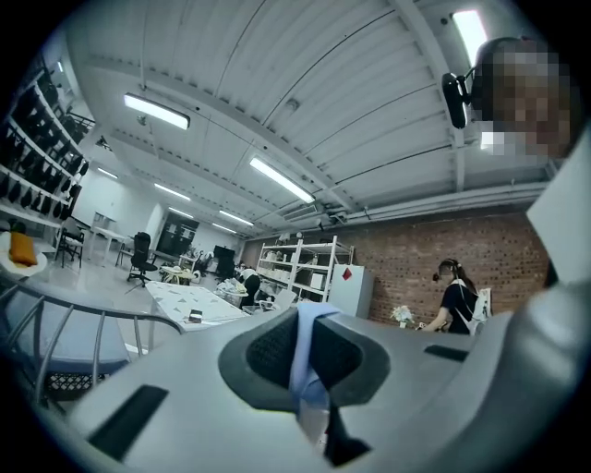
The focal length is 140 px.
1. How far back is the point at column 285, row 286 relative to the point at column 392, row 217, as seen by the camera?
3.3 ft
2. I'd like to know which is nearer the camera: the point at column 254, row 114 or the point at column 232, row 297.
The point at column 254, row 114
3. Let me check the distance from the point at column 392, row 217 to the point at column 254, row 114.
8.9 ft
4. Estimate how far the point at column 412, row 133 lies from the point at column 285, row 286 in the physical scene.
11.8 ft
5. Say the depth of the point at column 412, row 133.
3.7 ft
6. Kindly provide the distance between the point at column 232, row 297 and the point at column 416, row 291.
12.8 ft
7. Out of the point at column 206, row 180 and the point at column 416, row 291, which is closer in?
The point at column 416, row 291
